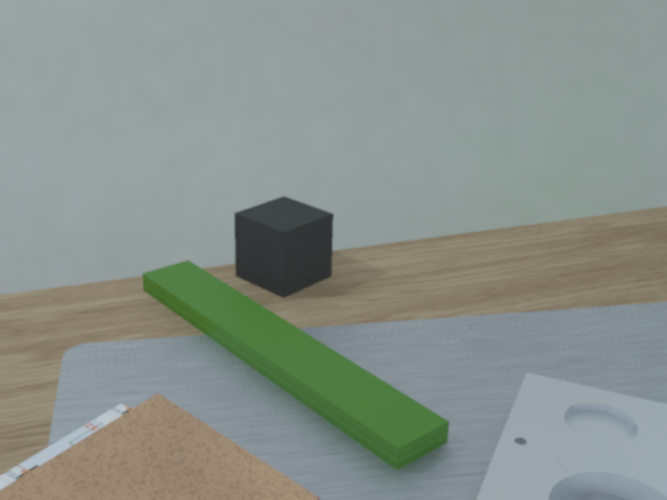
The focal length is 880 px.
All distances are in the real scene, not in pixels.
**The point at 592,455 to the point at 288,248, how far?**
~20.1 centimetres

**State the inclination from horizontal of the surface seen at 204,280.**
~0 degrees

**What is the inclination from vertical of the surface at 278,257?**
~0 degrees

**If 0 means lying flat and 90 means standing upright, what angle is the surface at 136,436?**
~9 degrees

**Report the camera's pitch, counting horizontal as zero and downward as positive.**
~24 degrees

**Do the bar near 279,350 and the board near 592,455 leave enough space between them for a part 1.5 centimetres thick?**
Yes

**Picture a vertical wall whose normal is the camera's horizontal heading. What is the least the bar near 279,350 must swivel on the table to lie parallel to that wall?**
~50 degrees

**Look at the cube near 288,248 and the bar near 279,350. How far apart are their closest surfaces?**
~2.2 centimetres

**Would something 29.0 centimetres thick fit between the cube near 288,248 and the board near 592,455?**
No

